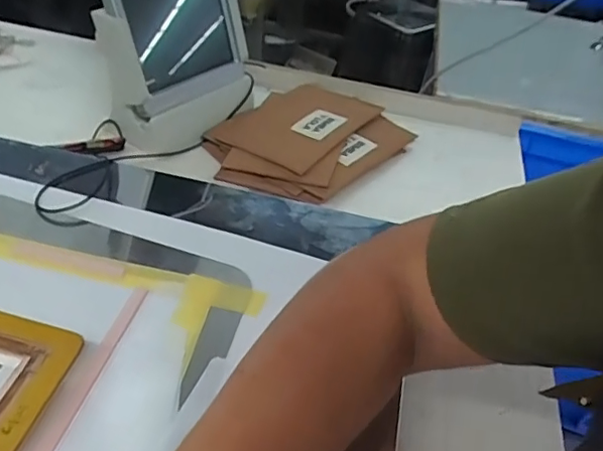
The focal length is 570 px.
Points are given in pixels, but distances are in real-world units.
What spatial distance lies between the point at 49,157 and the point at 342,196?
0.926 ft

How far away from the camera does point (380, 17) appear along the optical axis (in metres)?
2.147

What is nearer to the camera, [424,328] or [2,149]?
[424,328]

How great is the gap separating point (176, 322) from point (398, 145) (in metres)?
0.357

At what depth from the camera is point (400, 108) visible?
28.14 inches

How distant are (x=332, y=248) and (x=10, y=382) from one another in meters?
0.251

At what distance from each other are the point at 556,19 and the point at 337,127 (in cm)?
66.3

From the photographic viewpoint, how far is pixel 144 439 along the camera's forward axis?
1.088 feet

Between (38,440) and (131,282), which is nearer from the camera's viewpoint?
(38,440)

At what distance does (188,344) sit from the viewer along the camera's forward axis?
38.9cm

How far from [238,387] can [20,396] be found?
140 mm

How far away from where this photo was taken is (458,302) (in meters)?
0.295

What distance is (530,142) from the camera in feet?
2.675

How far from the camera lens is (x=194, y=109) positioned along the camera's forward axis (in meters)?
0.606

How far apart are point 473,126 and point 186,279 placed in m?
0.422

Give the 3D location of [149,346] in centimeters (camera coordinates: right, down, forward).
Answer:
(-10.3, 8.3, 38.9)

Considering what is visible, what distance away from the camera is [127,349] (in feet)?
1.266

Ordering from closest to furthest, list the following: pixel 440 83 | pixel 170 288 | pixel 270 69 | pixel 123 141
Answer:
pixel 170 288 < pixel 123 141 < pixel 270 69 < pixel 440 83

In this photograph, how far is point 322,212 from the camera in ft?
1.683

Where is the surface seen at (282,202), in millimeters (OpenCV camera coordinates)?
(-17, -21, 524)

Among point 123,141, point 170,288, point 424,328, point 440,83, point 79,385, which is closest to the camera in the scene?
point 424,328

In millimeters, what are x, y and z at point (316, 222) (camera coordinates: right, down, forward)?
(13, -2, 501)

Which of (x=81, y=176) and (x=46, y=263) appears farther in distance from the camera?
(x=81, y=176)
